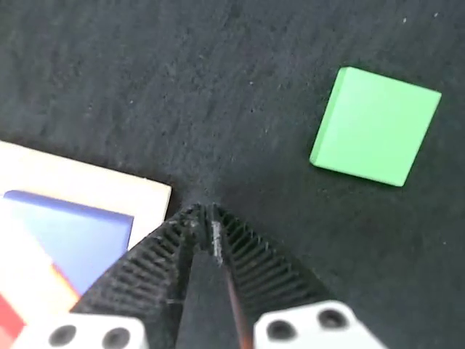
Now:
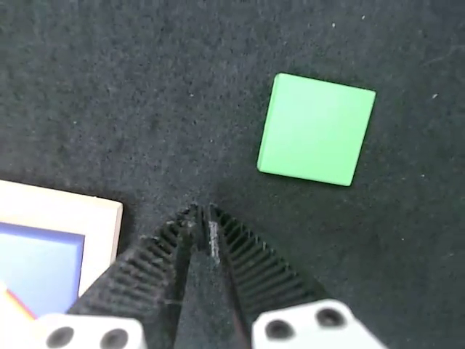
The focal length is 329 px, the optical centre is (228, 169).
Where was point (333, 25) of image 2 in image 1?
[404, 20]
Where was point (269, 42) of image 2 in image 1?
[336, 34]
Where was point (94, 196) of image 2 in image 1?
[145, 178]
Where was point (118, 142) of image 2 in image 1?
[173, 125]
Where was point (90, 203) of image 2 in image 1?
[139, 185]
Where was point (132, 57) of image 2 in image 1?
[195, 40]
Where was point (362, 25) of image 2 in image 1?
[433, 22]
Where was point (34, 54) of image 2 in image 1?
[96, 29]
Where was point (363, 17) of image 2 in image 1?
[436, 15]
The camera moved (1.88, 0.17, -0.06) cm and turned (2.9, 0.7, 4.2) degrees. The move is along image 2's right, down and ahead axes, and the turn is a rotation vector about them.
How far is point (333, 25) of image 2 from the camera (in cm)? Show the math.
Same point in image 1: (404, 20)
Lens distortion: small
With the camera's turn undone = (404, 20) rotated by (-2.9, -0.7, -4.2) degrees = (385, 29)
Shift in x = 385 - 333 = 52 px
Pixels from centre = 385 - 228 = 157 px
Depth = (focal length · move right - pixels from centre · move ahead) / shift = (329 · 1.88 - 157 · (-0.06)) / 52 = (618.52 - (-9.42)) / 52 = 627.94 / 52 = 12.1 cm
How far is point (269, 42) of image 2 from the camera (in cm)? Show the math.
Same point in image 1: (336, 34)
Lens distortion: small
With the camera's turn undone = (336, 34) rotated by (-2.9, -0.7, -4.2) degrees = (320, 46)
Shift in x = 320 - 269 = 51 px
Pixels from centre = 320 - 228 = 92 px
Depth = (focal length · move right - pixels from centre · move ahead) / shift = (329 · 1.88 - 92 · (-0.06)) / 51 = (618.52 - (-5.52)) / 51 = 624.04 / 51 = 12.2 cm
